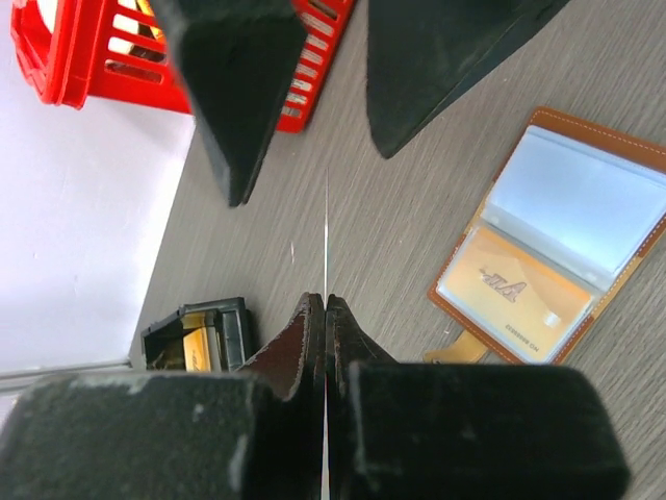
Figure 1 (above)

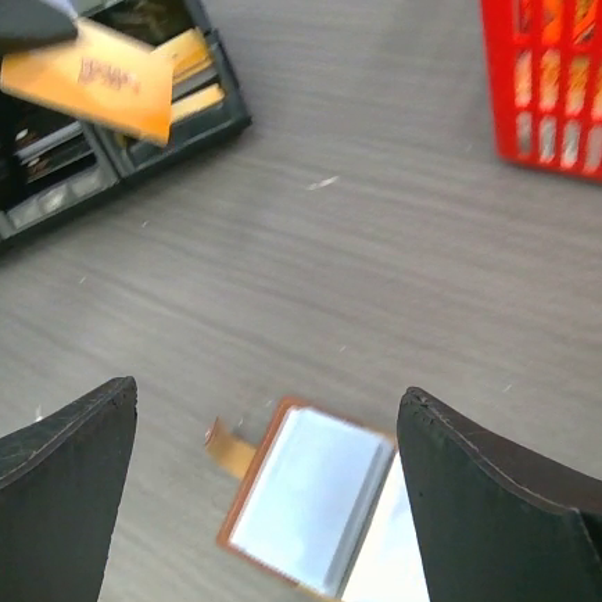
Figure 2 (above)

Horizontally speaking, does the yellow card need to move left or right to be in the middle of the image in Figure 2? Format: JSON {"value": "right"}
